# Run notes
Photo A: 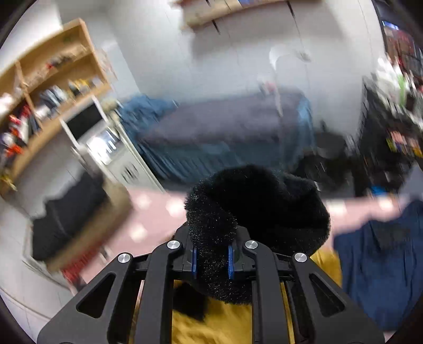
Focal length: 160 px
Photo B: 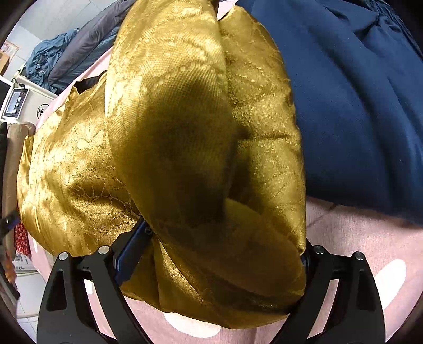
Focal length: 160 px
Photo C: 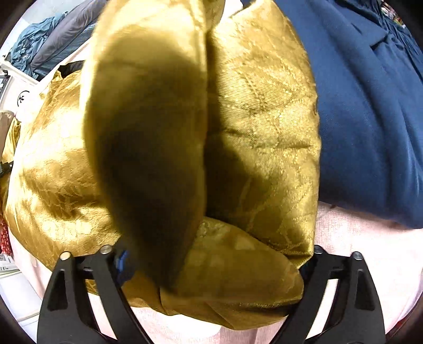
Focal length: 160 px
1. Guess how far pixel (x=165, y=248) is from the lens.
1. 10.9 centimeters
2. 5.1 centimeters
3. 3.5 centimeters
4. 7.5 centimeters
4
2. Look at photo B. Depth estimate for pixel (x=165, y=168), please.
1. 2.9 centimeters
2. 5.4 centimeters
2
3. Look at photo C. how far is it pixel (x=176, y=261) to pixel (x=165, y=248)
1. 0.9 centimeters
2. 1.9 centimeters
1
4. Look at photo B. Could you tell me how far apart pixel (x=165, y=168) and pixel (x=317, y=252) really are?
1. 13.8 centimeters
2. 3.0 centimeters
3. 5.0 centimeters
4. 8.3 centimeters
4
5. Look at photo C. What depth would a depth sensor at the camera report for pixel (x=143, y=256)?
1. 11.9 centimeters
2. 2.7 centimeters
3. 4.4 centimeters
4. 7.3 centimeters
4
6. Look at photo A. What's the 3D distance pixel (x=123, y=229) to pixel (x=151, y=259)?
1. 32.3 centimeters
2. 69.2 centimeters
2
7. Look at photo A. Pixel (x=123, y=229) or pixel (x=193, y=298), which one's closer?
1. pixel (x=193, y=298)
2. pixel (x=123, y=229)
1
